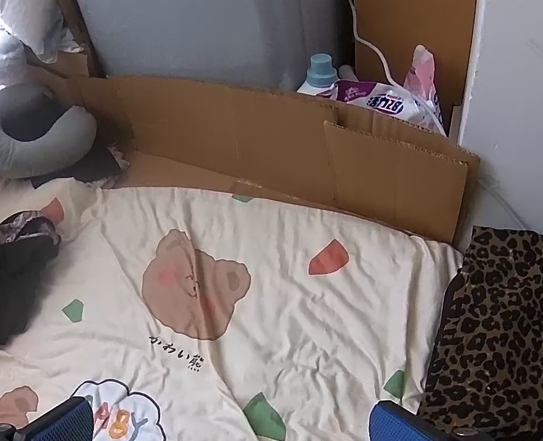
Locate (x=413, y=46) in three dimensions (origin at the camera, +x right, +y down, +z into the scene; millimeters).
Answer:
(294, -370, 830)

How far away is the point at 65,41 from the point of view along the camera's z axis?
833mm

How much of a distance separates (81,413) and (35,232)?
760 millimetres

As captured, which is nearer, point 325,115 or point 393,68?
point 325,115

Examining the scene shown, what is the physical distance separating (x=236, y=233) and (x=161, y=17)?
0.434 m

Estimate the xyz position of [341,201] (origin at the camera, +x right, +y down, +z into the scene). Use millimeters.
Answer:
(128, -38, 802)

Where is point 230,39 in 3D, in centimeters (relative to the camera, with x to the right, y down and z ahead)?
(-6.6, -32.5, 73.4)

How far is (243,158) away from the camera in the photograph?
33.99 inches

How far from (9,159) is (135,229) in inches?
13.31

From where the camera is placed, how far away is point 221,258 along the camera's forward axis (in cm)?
75.3

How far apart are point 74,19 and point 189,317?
0.691 m

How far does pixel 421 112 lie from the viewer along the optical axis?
655mm

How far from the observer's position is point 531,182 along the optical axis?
0.575 metres

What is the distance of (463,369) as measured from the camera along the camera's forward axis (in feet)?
1.684

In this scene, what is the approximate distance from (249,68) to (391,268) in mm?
428

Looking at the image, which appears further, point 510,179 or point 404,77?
point 404,77

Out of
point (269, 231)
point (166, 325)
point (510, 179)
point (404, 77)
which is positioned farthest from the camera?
point (404, 77)

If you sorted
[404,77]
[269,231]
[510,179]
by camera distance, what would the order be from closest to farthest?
[510,179], [269,231], [404,77]

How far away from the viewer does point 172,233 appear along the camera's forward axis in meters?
0.801

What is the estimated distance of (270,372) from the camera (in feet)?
1.976

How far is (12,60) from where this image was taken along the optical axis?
825 mm

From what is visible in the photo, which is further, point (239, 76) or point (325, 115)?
point (239, 76)

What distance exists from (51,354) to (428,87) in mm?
799
